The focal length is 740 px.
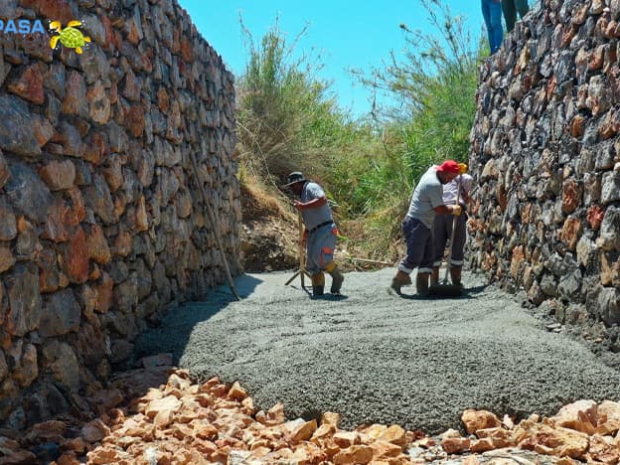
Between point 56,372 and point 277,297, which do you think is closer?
point 56,372

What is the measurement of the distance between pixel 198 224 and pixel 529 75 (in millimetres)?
3357

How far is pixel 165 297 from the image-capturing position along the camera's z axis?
19.9ft

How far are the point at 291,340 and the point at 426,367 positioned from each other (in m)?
1.09

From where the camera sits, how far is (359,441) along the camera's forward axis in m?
3.51

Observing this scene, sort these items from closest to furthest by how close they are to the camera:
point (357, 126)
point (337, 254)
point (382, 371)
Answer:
point (382, 371) < point (337, 254) < point (357, 126)

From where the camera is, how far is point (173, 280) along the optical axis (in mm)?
6343

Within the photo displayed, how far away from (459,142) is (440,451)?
8906 millimetres

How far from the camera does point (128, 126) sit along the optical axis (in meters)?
5.36

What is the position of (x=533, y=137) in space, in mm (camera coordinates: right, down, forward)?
(1921, -818, 6435)

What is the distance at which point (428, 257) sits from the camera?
7661 millimetres

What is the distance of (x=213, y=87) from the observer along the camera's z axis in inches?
318

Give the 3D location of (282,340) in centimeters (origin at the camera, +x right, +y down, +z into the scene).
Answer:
(-19, 74, 504)

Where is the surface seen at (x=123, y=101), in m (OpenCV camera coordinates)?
(-1.34, -0.94, 5.27)

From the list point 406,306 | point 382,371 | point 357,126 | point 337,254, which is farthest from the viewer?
point 357,126

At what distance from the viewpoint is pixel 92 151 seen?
4.61 meters

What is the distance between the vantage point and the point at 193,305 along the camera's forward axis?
642 cm

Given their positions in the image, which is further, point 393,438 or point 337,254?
point 337,254

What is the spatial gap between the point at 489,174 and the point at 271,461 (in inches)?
205

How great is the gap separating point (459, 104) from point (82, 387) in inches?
343

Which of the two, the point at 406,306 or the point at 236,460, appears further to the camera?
the point at 406,306

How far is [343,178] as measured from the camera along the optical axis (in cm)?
1456

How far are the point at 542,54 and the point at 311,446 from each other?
4.24 metres
